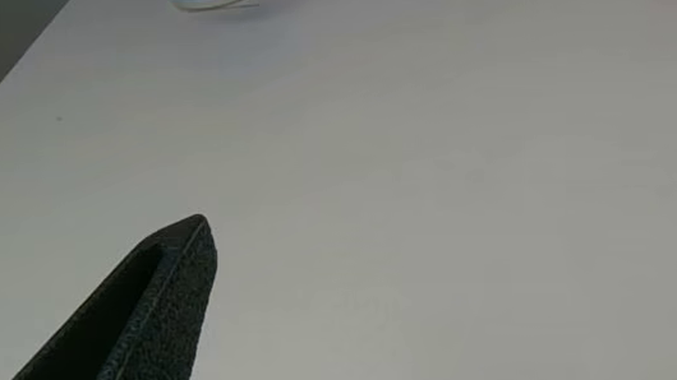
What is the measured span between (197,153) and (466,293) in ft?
0.573

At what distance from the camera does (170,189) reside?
1.323 feet

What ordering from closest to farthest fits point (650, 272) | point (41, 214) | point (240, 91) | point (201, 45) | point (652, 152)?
point (650, 272) → point (652, 152) → point (41, 214) → point (240, 91) → point (201, 45)

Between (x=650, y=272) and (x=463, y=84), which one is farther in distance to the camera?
(x=463, y=84)

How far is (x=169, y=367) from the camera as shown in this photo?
4.22 inches

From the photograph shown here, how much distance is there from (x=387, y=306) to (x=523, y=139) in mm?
117

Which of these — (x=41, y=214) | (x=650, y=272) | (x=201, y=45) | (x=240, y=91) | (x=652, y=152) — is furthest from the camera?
(x=201, y=45)

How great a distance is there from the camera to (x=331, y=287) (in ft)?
1.065

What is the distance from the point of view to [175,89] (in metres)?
0.484

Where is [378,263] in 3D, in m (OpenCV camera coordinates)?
(0.017, 0.030, 0.330)

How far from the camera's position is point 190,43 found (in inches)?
20.78

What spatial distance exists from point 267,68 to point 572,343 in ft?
0.881

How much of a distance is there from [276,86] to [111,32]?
15.4 centimetres

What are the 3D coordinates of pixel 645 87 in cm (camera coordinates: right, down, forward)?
(15.0, -5.1, 38.9)

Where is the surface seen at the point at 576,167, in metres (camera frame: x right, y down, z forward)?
(0.104, -0.010, 0.351)

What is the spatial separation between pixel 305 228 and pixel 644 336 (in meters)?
0.151

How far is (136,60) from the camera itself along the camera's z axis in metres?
0.525

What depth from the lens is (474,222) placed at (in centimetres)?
33.7

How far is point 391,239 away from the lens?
0.340 metres

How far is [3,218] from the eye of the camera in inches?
16.25

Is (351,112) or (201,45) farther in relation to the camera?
(201,45)

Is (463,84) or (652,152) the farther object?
(463,84)

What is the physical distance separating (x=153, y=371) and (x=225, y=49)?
42.5 cm
